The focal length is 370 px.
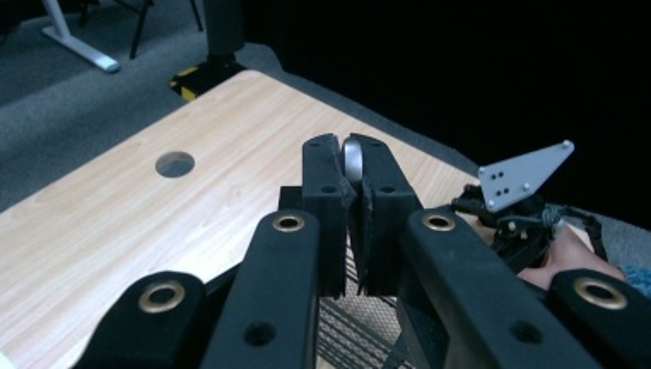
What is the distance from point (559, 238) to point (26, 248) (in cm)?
53.8

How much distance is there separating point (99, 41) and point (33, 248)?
186.2 centimetres

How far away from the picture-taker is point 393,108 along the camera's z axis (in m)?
1.325

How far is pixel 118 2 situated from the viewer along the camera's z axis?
1993 millimetres

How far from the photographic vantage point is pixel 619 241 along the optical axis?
4.353 ft

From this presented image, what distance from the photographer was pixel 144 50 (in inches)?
72.40

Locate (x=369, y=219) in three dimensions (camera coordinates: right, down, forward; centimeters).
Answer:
(1.0, 0.8, 8.7)

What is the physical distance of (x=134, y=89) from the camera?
1620 millimetres

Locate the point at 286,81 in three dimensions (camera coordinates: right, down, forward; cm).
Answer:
(-18.1, -47.4, 169.2)

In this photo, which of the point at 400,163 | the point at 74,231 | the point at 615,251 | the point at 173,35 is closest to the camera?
the point at 74,231

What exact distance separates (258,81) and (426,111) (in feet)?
2.501

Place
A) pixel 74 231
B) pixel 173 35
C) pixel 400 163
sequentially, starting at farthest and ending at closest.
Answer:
pixel 173 35
pixel 400 163
pixel 74 231

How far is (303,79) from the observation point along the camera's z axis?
1687mm

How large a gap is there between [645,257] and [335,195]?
1.655m

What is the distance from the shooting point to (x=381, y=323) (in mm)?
384

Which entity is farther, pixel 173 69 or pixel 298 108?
pixel 173 69

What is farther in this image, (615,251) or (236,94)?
(615,251)

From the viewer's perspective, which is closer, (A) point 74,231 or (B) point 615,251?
(A) point 74,231

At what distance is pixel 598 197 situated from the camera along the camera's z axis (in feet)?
3.535

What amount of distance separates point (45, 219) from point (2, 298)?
0.092 meters

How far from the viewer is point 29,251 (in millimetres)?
381

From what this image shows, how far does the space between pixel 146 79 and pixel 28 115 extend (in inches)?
18.80

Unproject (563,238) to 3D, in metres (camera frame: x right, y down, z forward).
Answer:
(0.225, 0.051, 0.353)
